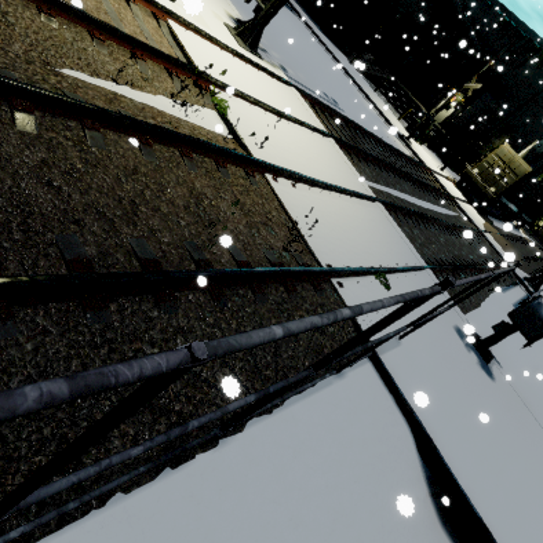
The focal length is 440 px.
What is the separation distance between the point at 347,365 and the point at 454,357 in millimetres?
3984

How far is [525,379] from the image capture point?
12.2 meters

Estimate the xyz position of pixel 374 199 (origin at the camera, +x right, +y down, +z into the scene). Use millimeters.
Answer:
(2567, -1865, 10981)

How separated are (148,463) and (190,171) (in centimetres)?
357

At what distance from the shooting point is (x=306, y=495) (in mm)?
3962

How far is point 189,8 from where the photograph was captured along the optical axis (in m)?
3.35

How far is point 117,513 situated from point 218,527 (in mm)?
755

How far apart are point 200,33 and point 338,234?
5.55 m

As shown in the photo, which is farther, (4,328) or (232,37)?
(232,37)

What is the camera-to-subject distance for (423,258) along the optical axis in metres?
11.7

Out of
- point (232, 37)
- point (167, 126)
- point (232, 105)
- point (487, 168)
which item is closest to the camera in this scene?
point (167, 126)

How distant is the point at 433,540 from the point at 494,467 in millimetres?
1771

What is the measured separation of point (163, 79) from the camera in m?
6.75

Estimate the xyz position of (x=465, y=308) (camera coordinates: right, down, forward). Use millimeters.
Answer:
(5192, 902, 12178)

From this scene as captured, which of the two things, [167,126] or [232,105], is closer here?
[167,126]

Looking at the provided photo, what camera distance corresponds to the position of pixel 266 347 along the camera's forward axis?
15.1 feet

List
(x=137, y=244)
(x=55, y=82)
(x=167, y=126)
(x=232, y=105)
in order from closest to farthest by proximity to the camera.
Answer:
(x=137, y=244)
(x=55, y=82)
(x=167, y=126)
(x=232, y=105)

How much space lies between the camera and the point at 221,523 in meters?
3.23

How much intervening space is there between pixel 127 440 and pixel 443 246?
13.9 meters

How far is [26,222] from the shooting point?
3.28 metres

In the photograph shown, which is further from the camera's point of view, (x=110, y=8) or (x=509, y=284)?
(x=509, y=284)

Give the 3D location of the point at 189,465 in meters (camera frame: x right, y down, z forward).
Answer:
(-0.59, 1.36, 3.32)

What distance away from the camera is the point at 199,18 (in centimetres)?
1013
